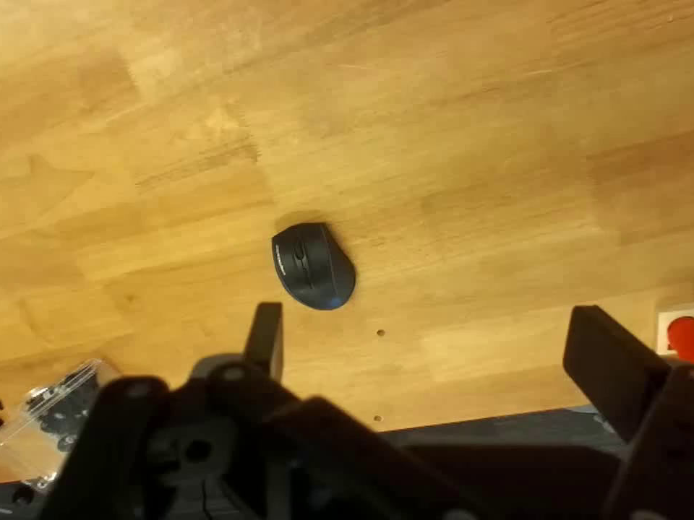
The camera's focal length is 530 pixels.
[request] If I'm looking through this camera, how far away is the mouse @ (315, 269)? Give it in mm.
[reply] The mouse @ (315, 269) sits about 515mm away.
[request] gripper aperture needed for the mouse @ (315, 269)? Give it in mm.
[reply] Roughly 68mm.
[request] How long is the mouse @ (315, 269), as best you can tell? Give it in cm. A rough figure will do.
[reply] Somewhere around 10cm.
